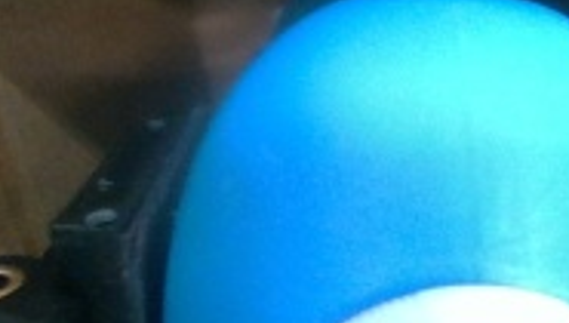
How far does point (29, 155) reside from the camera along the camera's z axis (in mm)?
102

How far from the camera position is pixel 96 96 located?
0.132 meters

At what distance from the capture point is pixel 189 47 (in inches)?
8.28

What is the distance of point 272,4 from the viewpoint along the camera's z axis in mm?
218

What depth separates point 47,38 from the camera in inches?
4.53

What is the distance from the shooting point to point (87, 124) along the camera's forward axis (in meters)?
0.124

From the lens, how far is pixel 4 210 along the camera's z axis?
8.9cm

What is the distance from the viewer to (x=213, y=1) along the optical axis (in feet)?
0.720
